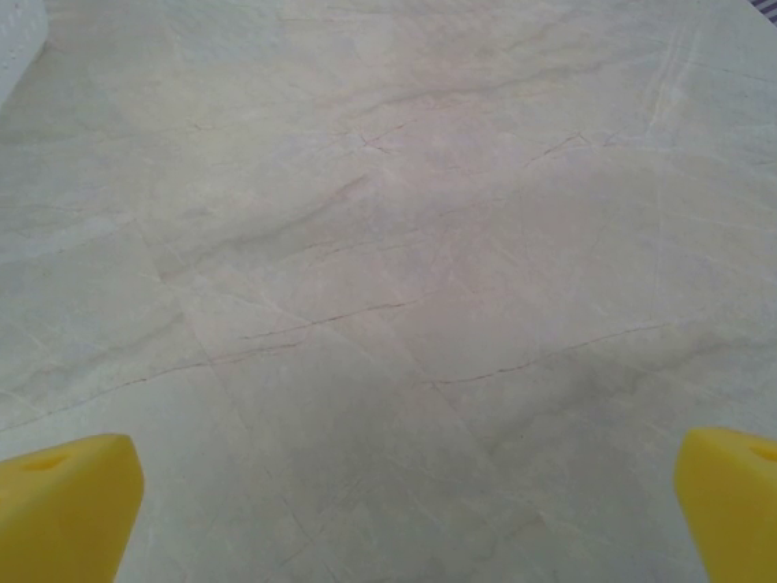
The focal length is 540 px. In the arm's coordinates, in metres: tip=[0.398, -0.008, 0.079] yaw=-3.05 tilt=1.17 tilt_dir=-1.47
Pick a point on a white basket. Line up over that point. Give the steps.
White basket: pixel (7, 21)
Where the gripper would land: (414, 552)
Gap right in the image ≈ -0.199 m
Gap up in the image ≈ 0.233 m
Image right, in the arm's axes = (cos(yaw), sin(yaw)) = (cos(-3.05), sin(-3.05)) = (-0.996, -0.091)
Image up, in the arm's axes = (-sin(yaw), cos(yaw)) = (0.091, -0.996)
Move = gap right × image right + gap up × image up = -0.199 × (-0.996, -0.091) + 0.233 × (0.091, -0.996) = (0.219, -0.214) m
New position = tip + move = (0.398, -0.008) + (0.219, -0.214) = (0.617, -0.222) m
Distance to move = √(0.219² + (-0.214)²) = 0.306 m
Lined up already (within 0.02 m)? 0.306 ≥ 0.02, so no
